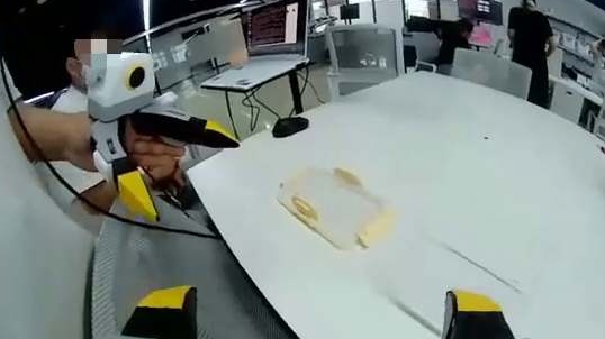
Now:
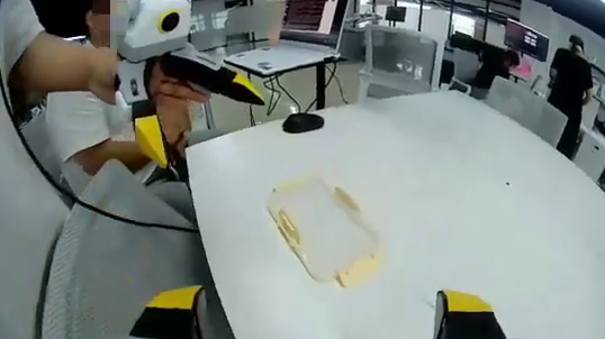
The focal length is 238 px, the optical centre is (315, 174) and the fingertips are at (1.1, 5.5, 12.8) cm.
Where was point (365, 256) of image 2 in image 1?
[376, 220]
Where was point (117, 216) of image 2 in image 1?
[147, 224]
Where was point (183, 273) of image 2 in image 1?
[218, 274]
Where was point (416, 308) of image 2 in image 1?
[435, 252]
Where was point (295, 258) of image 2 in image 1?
[315, 235]
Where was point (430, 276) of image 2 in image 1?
[439, 225]
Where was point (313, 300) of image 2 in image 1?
[339, 266]
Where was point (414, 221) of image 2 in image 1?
[412, 184]
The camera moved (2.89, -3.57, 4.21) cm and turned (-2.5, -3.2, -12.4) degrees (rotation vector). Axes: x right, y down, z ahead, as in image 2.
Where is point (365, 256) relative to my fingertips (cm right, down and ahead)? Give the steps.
In image 1: (376, 220)
Lens distortion: too large to triangulate
Depth by eye ≈ 29.4 cm
Right of the camera ≈ 6.6 cm
Down from the camera ≈ 10.8 cm
Offset = (right, down, depth) - fingertips = (6.6, 10.8, 29.4) - (1.1, 5.5, 12.8) = (5.5, 5.3, 16.6) cm
Would closing now pinch that exact spot? no
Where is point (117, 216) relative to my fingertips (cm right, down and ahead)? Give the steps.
In image 1: (147, 224)
Lens distortion: too large to triangulate
Depth by eye ≈ 19.5 cm
Right of the camera ≈ -22.3 cm
Down from the camera ≈ 4.7 cm
Offset = (right, down, depth) - fingertips = (-22.3, 4.7, 19.5) - (1.1, 5.5, 12.8) = (-23.4, -0.8, 6.7) cm
Would closing now pinch that exact spot? no
